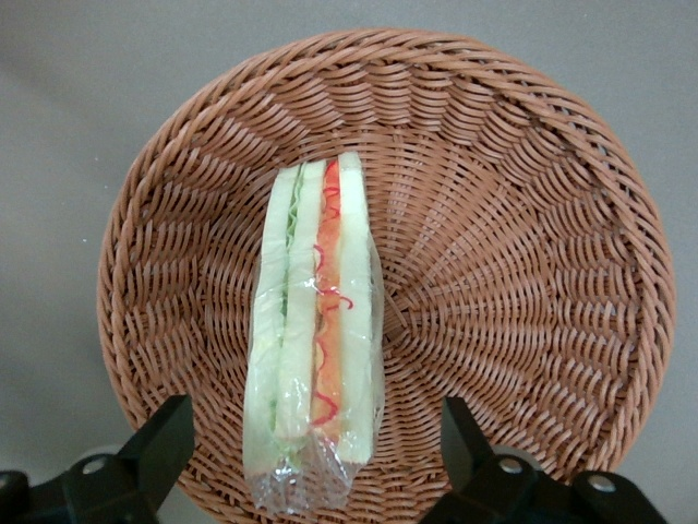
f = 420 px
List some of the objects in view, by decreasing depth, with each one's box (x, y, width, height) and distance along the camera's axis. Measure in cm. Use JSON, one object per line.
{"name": "brown wicker basket", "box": [98, 29, 577, 494], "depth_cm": 24.6}
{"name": "wrapped sandwich", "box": [243, 153, 141, 359], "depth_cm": 15.6}

